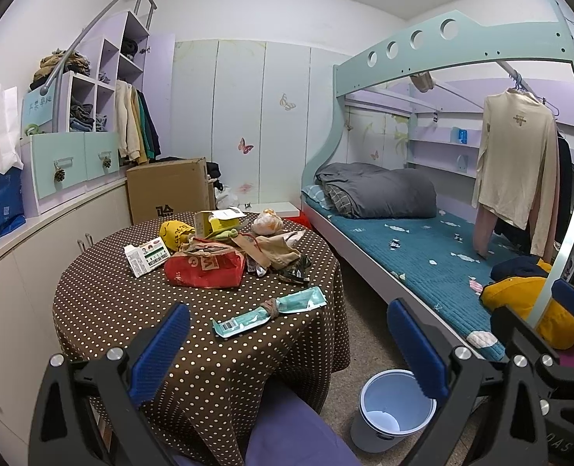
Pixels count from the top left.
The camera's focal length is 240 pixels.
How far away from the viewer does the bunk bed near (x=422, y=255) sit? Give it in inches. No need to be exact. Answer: 41 inches
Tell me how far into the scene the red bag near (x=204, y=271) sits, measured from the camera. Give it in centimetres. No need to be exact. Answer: 34 centimetres
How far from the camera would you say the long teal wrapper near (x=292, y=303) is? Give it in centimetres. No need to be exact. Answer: 29 centimetres
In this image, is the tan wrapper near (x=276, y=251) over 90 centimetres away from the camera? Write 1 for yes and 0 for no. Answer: 0
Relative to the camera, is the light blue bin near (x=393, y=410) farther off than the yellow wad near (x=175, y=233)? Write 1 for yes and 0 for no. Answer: 1
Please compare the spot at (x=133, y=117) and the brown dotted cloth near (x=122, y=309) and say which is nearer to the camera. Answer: the brown dotted cloth near (x=122, y=309)
